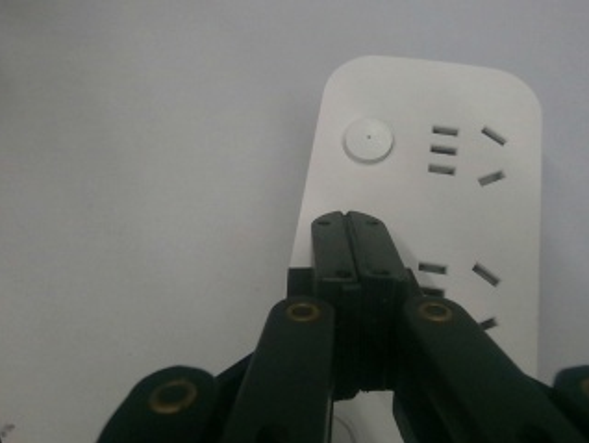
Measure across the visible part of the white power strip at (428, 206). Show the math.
Real size ~ 6.6 cm
Endpoints: (307, 184), (538, 226)
Size in pixels = sqrt((538 - 307)**2 + (226 - 184)**2) = 235 px
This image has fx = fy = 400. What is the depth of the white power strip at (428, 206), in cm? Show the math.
Distance from the camera = focal length * real size / size in pixels = 400 * 6.6 / 235 = 11.2 cm
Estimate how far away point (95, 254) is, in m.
0.150
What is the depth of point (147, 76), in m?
0.171
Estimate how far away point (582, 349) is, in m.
0.133
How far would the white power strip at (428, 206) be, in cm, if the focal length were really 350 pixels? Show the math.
Distance from the camera = focal length * real size / size in pixels = 350 * 6.6 / 235 = 9.8 cm
